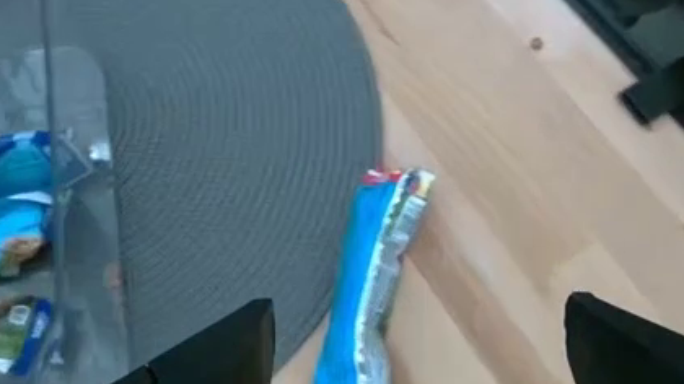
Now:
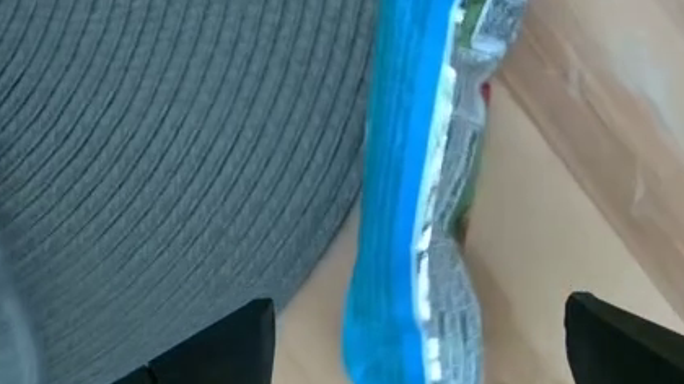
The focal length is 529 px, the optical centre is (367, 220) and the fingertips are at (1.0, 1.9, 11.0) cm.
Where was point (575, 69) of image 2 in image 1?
[446, 253]
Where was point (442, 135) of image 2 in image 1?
[374, 273]
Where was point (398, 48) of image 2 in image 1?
[357, 234]
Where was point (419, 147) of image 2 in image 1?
[363, 279]
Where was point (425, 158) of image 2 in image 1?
[365, 285]
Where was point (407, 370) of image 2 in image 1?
out of view
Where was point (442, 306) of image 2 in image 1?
[369, 358]
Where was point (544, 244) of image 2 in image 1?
[428, 345]
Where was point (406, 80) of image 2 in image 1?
[358, 247]
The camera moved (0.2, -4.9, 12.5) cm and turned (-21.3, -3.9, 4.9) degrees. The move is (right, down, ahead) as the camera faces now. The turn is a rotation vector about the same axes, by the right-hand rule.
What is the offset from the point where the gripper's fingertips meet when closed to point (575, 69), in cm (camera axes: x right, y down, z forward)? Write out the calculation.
In image 1: (446, 253)
Lens distortion: small
With the camera's turn undone = (446, 253) rotated by (21.3, 3.9, -4.9) degrees = (482, 41)
Shift in x = 482 - 575 = -93 px
Pixels from centre = 482 - 367 = 115 px
Depth = (focal length * move right - pixels from centre * move ahead) / shift = (529 * 0.2 - 115 * 12.5) / (-93) = (105.8 - 1437.5) / (-93) = -1331.7 / (-93) = 14.3 cm
Right of the camera = (x - centre x) * depth / focal length = (575 - 367) * 14.3 / 529 = 5.6 cm
Down from the camera = (y - centre y) * depth / focal length = (69 - 220) * 14.3 / 529 = -4.1 cm
Offset = (right, down, depth) - fingertips = (5.6, -4.1, 14.3) - (1.0, 1.9, 11.0) = (4.6, -6.0, 3.3) cm
Between the fingers? no
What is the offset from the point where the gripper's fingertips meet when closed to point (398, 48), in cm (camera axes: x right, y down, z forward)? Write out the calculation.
In image 1: (357, 234)
Lens distortion: small, but the parallax is too slight for a reliable depth
Depth by eye ~ 12.4 cm
Right of the camera = (x - centre x) * depth / focal length = (398 - 367) * 12.4 / 529 = 0.7 cm
Down from the camera = (y - centre y) * depth / focal length = (48 - 220) * 12.4 / 529 = -4.0 cm
Offset = (right, down, depth) - fingertips = (0.7, -4.0, 12.4) - (1.0, 1.9, 11.0) = (-0.3, -5.9, 1.4) cm
Between the fingers? no
